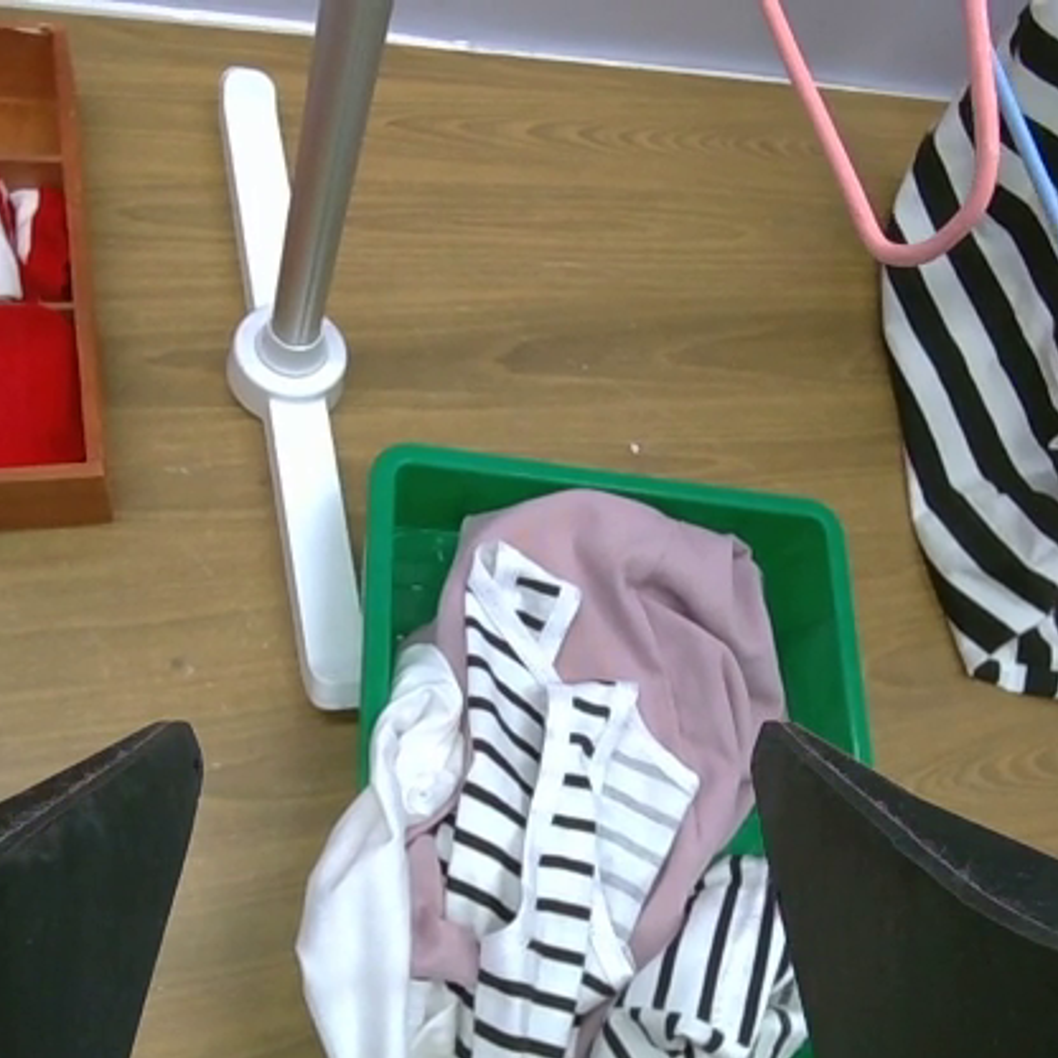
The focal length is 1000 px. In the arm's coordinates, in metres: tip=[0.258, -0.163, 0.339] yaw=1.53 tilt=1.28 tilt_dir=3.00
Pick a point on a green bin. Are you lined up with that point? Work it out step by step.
Green bin: pixel (425, 489)
Spot straight below the gripper: (302, 913)
Error right in the image ≈ 0.048 m
Error up in the image ≈ 0.203 m
Image right, in the arm's axes = (cos(yaw), sin(yaw)) = (cos(1.53), sin(1.53)) = (0.041, 0.999)
Image up, in the arm's axes = (-sin(yaw), cos(yaw)) = (-0.999, 0.041)
Move = error right * image right + error up * image up = 0.048 * (0.041, 0.999) + 0.203 * (-0.999, 0.041) = (-0.201, 0.056) m
New position = tip + move = (0.258, -0.163) + (-0.201, 0.056) = (0.057, -0.107) m
Length of the move = sqrt((-0.201)^2 + 0.056^2) = 0.209 m
Lined up (within 0.02 m)? 0.209 >= 0.02, so no
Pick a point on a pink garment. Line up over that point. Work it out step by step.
Pink garment: pixel (675, 616)
Spot straight below the gripper: (302, 913)
Error right in the image ≈ 0.164 m
Error up in the image ≈ 0.141 m
Image right, in the arm's axes = (cos(yaw), sin(yaw)) = (cos(1.53), sin(1.53)) = (0.041, 0.999)
Image up, in the arm's axes = (-sin(yaw), cos(yaw)) = (-0.999, 0.041)
Move = error right * image right + error up * image up = 0.164 * (0.041, 0.999) + 0.141 * (-0.999, 0.041) = (-0.134, 0.170) m
New position = tip + move = (0.258, -0.163) + (-0.134, 0.170) = (0.124, 0.007) m
Length of the move = sqrt((-0.134)^2 + 0.170^2) = 0.216 m
Already lined up (within 0.02 m)? 0.216 >= 0.02, so no
